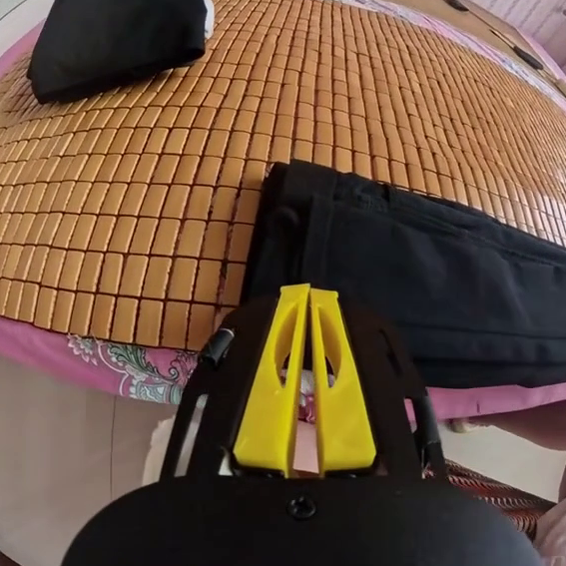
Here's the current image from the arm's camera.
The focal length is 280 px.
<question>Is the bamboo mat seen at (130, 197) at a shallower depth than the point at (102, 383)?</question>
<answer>no</answer>
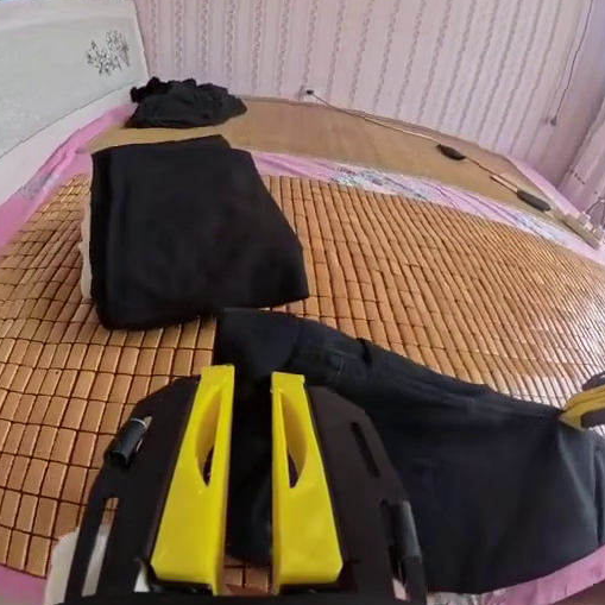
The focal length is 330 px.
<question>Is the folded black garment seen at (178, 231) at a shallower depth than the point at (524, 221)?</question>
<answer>yes</answer>
